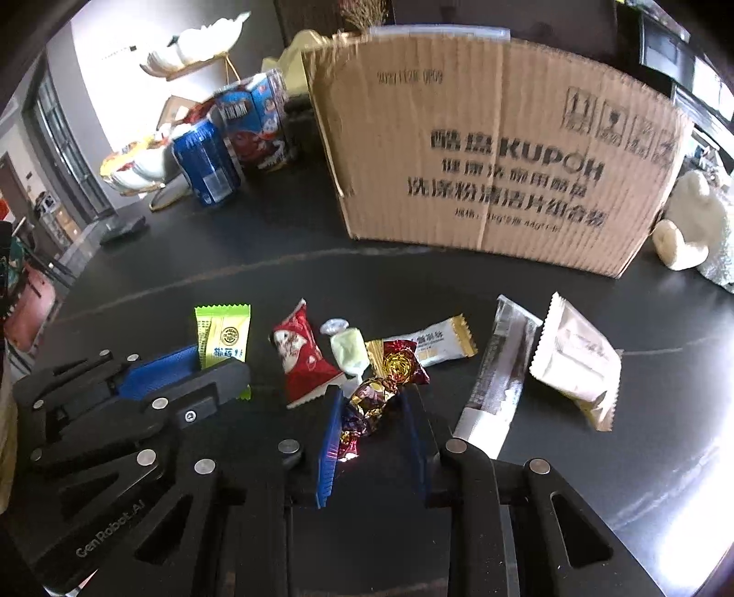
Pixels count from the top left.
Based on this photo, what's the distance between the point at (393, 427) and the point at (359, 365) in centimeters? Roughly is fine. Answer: roughly 4 centimeters
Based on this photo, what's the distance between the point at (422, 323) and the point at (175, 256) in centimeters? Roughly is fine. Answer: roughly 28 centimeters
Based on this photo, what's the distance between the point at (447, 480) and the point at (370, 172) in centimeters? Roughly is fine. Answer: roughly 17 centimeters
